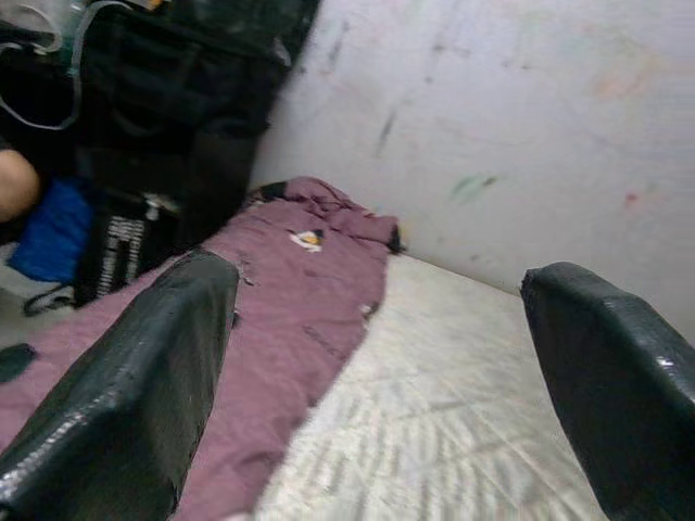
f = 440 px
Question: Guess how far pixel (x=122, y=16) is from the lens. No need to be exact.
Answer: 99 centimetres.

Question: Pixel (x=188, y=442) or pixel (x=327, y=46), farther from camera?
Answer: Pixel (x=327, y=46).

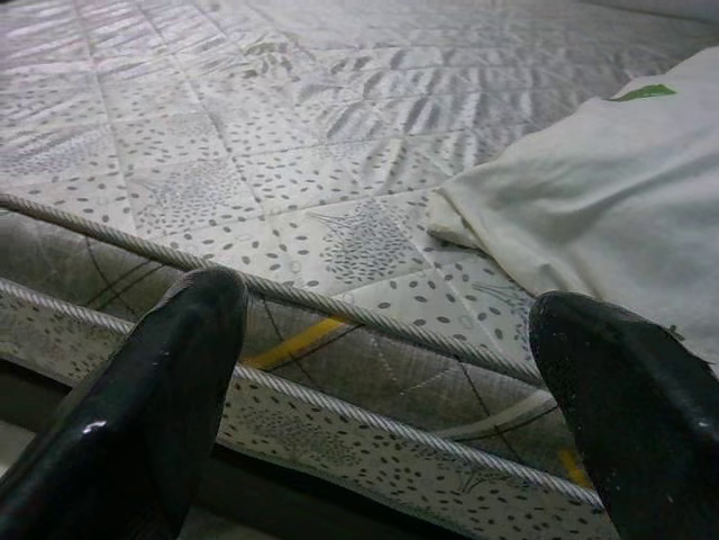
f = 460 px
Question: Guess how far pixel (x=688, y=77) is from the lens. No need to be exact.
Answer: 36 centimetres.

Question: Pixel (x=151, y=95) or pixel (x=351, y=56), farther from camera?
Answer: Pixel (x=351, y=56).

